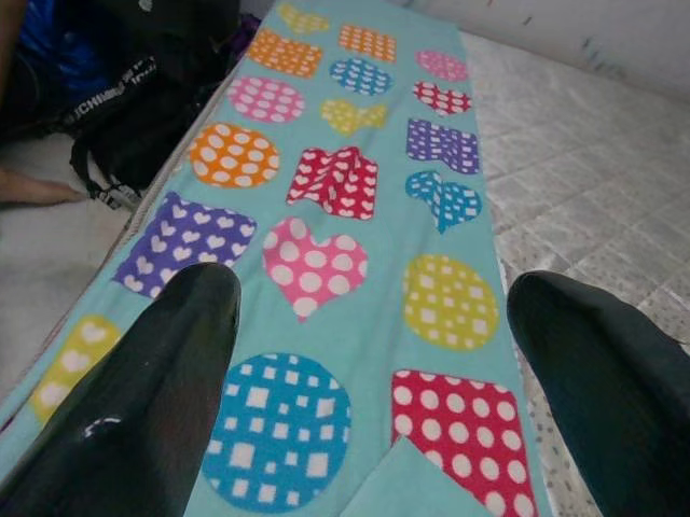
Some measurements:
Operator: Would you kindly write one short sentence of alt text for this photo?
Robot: A teal cloth printed with colorful patterned shapes lies between two dark gripper fingers.
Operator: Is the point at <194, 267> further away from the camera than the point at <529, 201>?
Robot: no
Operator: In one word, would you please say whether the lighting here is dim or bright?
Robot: Dim
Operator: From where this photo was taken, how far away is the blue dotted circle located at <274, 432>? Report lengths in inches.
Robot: 10.1 inches
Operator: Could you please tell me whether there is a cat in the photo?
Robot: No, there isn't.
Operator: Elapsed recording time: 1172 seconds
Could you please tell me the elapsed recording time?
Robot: 1172 seconds
